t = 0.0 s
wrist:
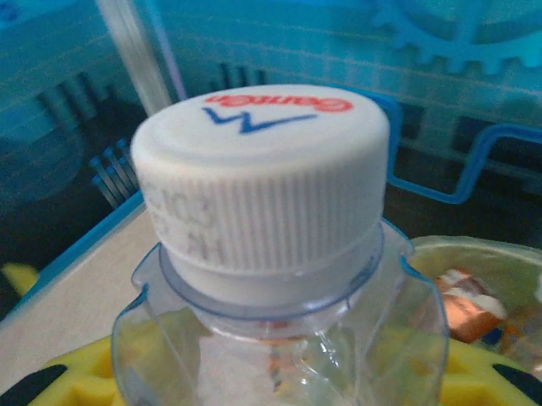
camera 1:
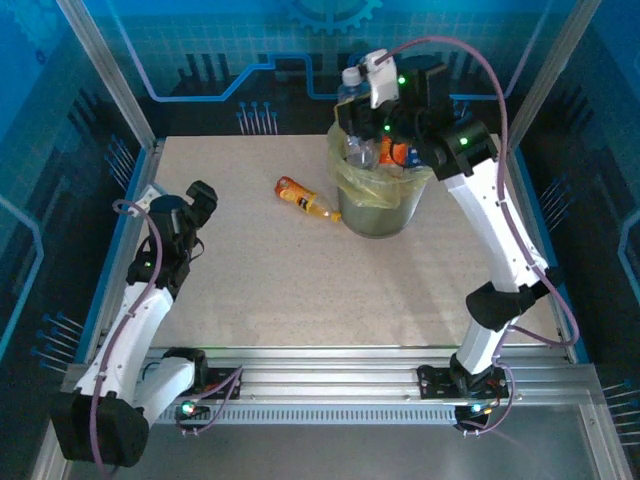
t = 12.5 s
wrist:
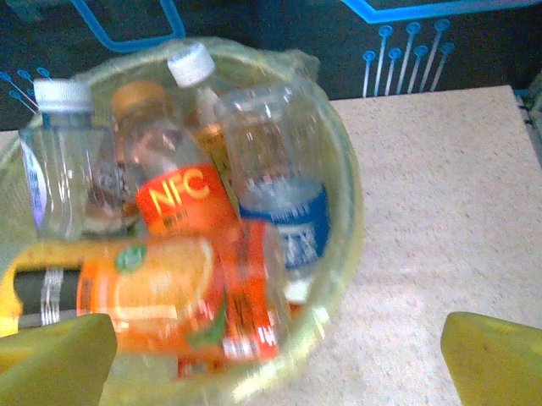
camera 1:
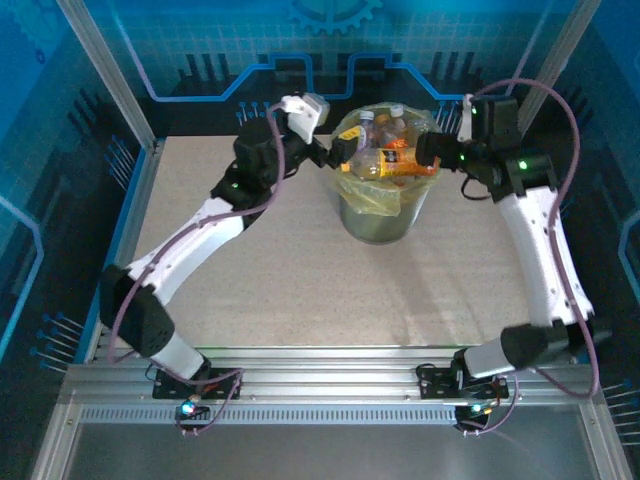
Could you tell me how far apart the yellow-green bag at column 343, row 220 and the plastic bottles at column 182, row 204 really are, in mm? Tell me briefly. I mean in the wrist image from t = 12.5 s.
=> Approximately 96 mm.
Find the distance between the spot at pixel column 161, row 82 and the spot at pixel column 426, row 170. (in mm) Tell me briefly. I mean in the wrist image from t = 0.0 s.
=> Roughly 588 mm in a straight line.
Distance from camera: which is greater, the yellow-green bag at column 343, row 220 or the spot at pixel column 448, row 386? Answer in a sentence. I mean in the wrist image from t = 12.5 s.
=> The spot at pixel column 448, row 386 is further.
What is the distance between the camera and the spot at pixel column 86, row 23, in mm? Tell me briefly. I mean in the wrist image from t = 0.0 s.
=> Roughly 614 mm.
